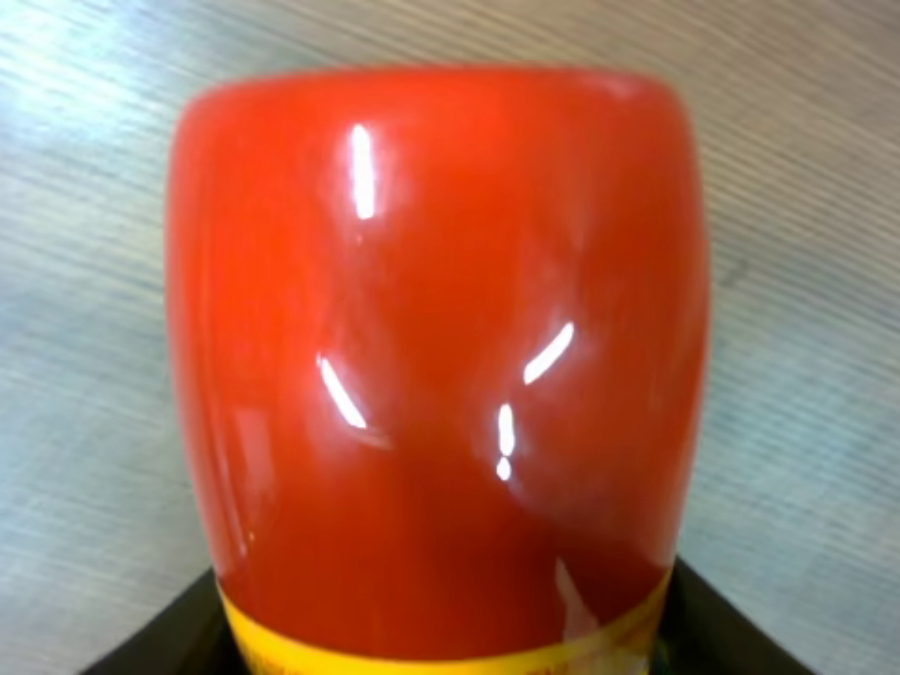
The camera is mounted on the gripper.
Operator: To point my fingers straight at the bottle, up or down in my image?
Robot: up
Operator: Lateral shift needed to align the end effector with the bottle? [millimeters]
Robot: 3 to the left
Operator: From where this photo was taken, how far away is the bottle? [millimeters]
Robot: 93
